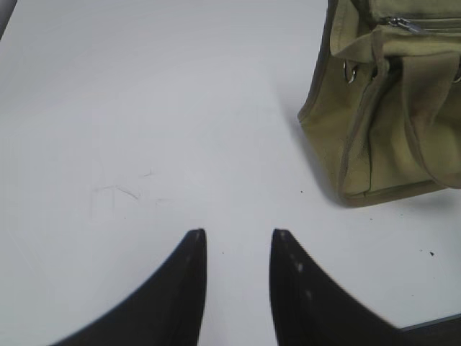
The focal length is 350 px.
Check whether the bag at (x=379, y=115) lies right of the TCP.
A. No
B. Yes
B.
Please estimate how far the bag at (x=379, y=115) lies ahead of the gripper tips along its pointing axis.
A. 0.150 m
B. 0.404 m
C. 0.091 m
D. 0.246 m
D.
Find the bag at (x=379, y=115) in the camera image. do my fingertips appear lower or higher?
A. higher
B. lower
B.
